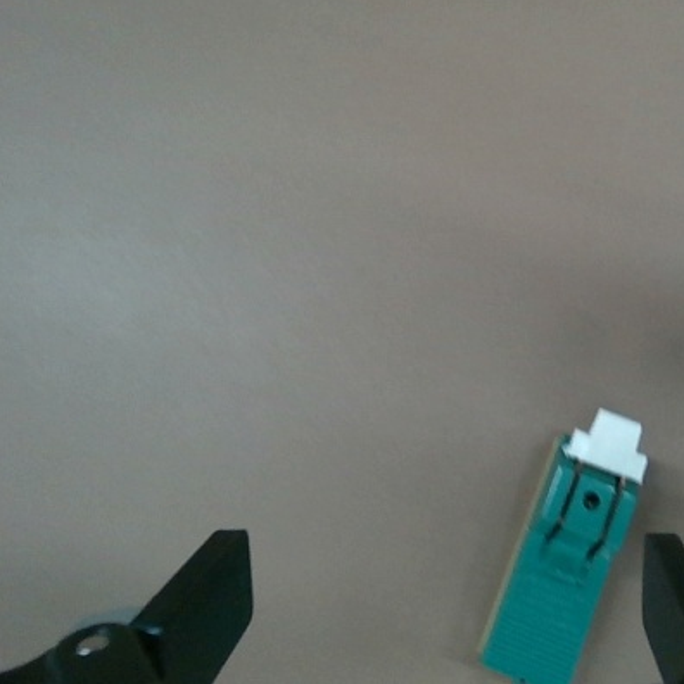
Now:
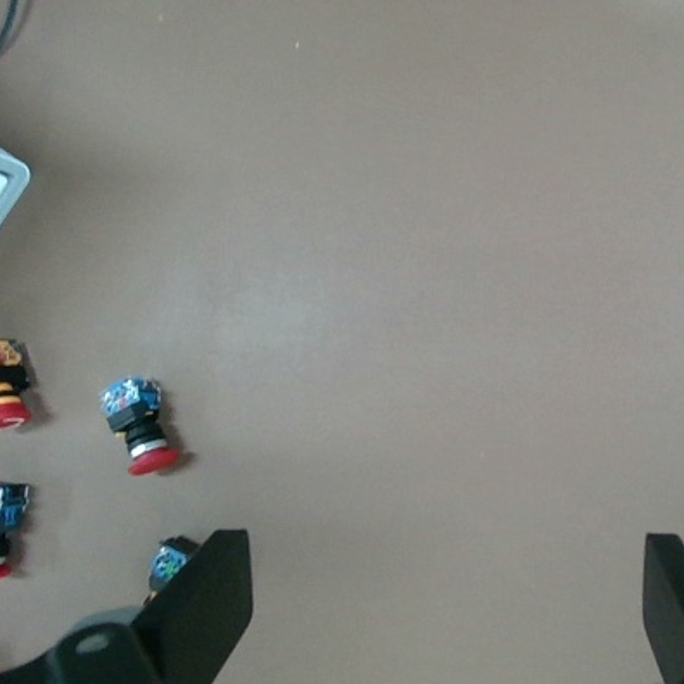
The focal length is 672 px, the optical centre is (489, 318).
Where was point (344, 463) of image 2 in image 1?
[67, 207]
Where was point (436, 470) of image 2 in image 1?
[182, 244]
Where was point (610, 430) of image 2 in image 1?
[418, 253]
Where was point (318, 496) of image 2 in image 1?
[13, 238]
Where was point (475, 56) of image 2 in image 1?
out of view
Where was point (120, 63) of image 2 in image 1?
out of view
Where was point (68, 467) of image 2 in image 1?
out of view
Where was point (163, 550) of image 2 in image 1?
out of view
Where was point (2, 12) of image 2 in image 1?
out of view
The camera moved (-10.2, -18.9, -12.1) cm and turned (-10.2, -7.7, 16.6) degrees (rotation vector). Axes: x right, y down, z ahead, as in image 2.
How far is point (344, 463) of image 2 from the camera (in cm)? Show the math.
In image 1: (67, 207)
Lens distortion: small
Corrected for the turn = (67, 207) rotated by (10.2, 7.7, -16.6) degrees = (143, 204)
Disparity in y = 204 − 463 = -259 px
Pixels from centre = 204 − 318 = -114 px
Depth = (focal length × move down − pixels from centre × move ahead) / disparity = (672 × (-18.9) − (-114) × (-12.1)) / (-259) = (-12700.8 − 1379.4) / (-259) = -14080.2 / (-259) = 54.4 cm
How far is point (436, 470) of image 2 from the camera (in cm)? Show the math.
In image 1: (182, 244)
Lens distortion: small
Corrected for the turn = (182, 244) rotated by (10.2, 7.7, -16.6) degrees = (254, 205)
Disparity in y = 205 − 470 = -265 px
Pixels from centre = 205 − 318 = -113 px
Depth = (focal length × move down − pixels from centre × move ahead) / disparity = (672 × (-18.9) − (-113) × (-12.1)) / (-265) = (-12700.8 − 1367.3) / (-265) = -14068.1 / (-265) = 53.1 cm
